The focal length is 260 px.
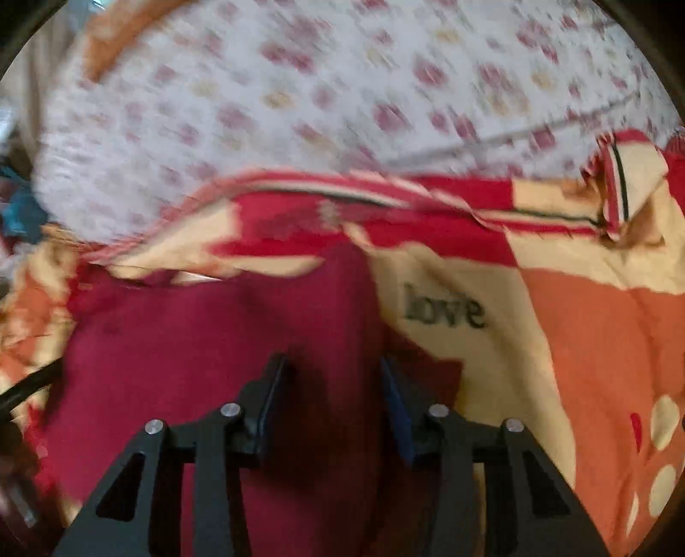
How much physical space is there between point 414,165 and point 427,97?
0.067m

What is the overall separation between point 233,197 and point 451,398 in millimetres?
269

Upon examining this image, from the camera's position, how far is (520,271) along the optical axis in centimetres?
15.0

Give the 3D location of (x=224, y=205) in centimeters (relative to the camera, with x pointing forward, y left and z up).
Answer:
(26.5, 11.9, 9.8)

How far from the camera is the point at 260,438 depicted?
6.8 cm

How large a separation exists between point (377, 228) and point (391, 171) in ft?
0.185

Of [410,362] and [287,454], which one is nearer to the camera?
[287,454]

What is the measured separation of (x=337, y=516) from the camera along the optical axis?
0.075 meters

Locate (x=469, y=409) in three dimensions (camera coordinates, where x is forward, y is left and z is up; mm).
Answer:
(109, -69, -58)

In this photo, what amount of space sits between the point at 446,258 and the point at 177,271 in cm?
25.4

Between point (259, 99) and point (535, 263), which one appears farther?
point (259, 99)

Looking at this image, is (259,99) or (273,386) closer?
(273,386)

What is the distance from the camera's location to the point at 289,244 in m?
0.229

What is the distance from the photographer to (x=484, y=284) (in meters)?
0.149

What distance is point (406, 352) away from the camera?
5.27 inches

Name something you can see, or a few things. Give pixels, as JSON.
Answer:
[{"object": "blanket", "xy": [600, 342]}]

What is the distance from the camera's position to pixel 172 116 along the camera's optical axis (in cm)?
22.5

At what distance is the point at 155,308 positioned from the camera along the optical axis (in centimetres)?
18.9
